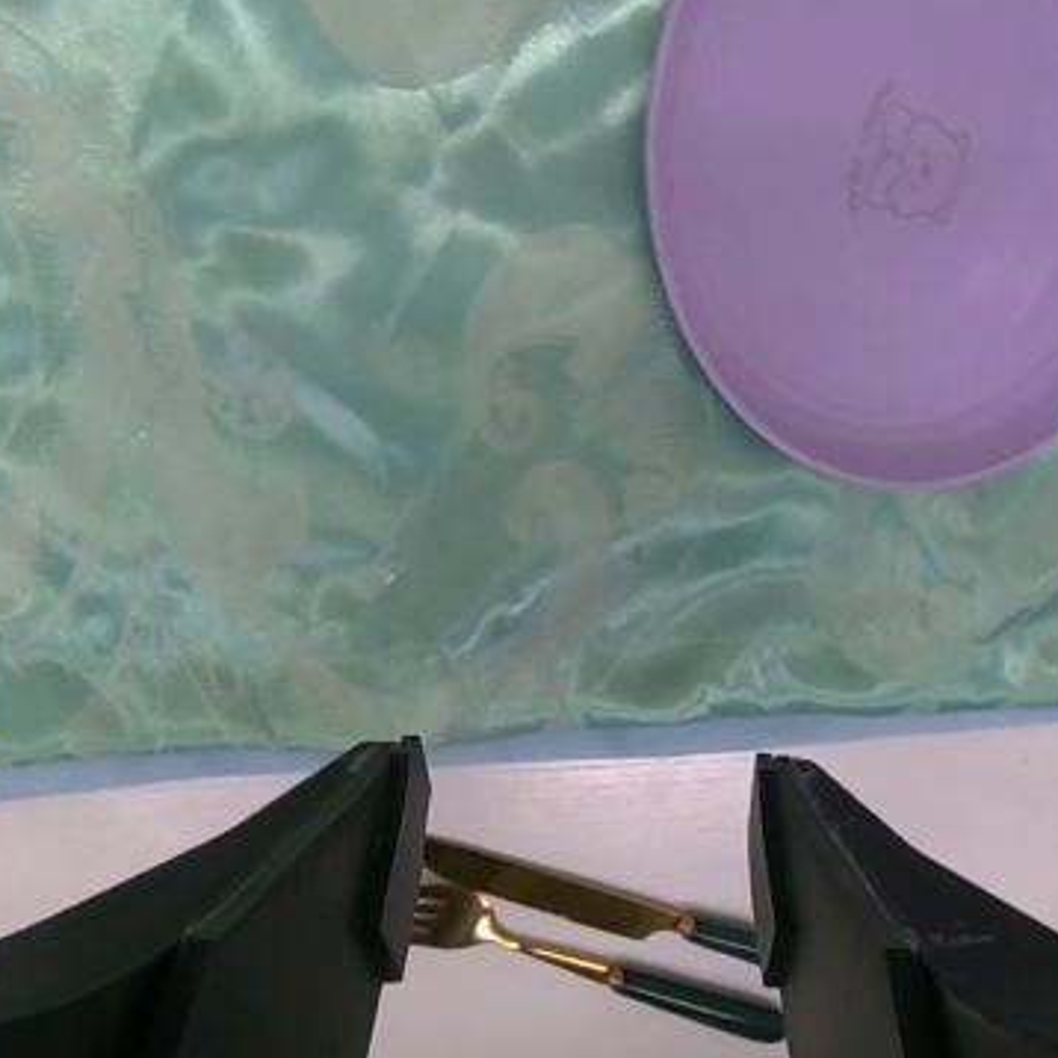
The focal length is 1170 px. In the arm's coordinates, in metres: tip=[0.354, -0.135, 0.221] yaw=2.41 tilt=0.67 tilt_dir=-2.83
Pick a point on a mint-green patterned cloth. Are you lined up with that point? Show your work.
Mint-green patterned cloth: at (267, 412)
Spot straight below the gripper: (340, 498)
Offset right in the picture ~ -0.018 m
Offset up in the picture ~ 0.025 m
Picture right, in the arm's axes = (cos(yaw), sin(yaw)) = (cos(2.41), sin(2.41)) = (-0.744, 0.668)
Picture up, in the arm's axes = (-sin(yaw), cos(yaw)) = (-0.668, -0.744)
Move = offset right * picture right + offset up * picture up = -0.018 * (-0.744, 0.668) + 0.025 * (-0.668, -0.744) = (-0.003, -0.031) m
Goal = tip + move = (0.354, -0.135) + (-0.003, -0.031) = (0.351, -0.166) m
Length of the move = sqrt((-0.003)**2 + (-0.031)**2) = 0.031 m
Lined up (within 0.02 m)? 0.031 >= 0.02, so no
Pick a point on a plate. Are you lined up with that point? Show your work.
Plate: at (938, 140)
Spot straight below the gripper: (340, 498)
Offset right in the picture ~ 0.187 m
Offset up in the picture ~ 0.102 m
Picture right, in the arm's axes = (cos(yaw), sin(yaw)) = (cos(2.41), sin(2.41)) = (-0.744, 0.668)
Picture up, in the arm's axes = (-sin(yaw), cos(yaw)) = (-0.668, -0.744)
Move = offset right * picture right + offset up * picture up = 0.187 * (-0.744, 0.668) + 0.102 * (-0.668, -0.744) = (-0.207, 0.049) m
Goal = tip + move = (0.354, -0.135) + (-0.207, 0.049) = (0.147, -0.086) m
Length of the move = sqrt((-0.207)**2 + 0.049**2) = 0.213 m
Lined up (within 0.02 m)? 0.213 >= 0.02, so no
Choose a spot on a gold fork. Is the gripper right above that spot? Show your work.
Gold fork: at (453, 914)
Spot straight below the gripper: (340, 498)
Offset right in the picture ~ 0.030 m
Offset up in the picture ~ -0.145 m
Picture right, in the arm's axes = (cos(yaw), sin(yaw)) = (cos(2.41), sin(2.41)) = (-0.744, 0.668)
Picture up, in the arm's axes = (-sin(yaw), cos(yaw)) = (-0.668, -0.744)
Move = offset right * picture right + offset up * picture up = 0.030 * (-0.744, 0.668) + (-0.145) * (-0.668, -0.744) = (0.075, 0.128) m
Goal = tip + move = (0.354, -0.135) + (0.075, 0.128) = (0.429, -0.007) m
Length of the move = sqrt(0.075**2 + 0.128**2) = 0.148 m
Lined up (within 0.02 m)? 0.148 >= 0.02, so no
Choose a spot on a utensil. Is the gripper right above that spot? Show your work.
Utensil: at (622, 914)
Spot straight below the gripper: (340, 498)
Offset right in the picture ~ 0.090 m
Offset up in the picture ~ -0.157 m
Picture right, in the arm's axes = (cos(yaw), sin(yaw)) = (cos(2.41), sin(2.41)) = (-0.744, 0.668)
Picture up, in the arm's axes = (-sin(yaw), cos(yaw)) = (-0.668, -0.744)
Move = offset right * picture right + offset up * picture up = 0.090 * (-0.744, 0.668) + (-0.157) * (-0.668, -0.744) = (0.038, 0.177) m
Goal = tip + move = (0.354, -0.135) + (0.038, 0.177) = (0.392, 0.042) m
Length of the move = sqrt(0.038**2 + 0.177**2) = 0.181 m
Lined up (within 0.02 m)? 0.181 >= 0.02, so no
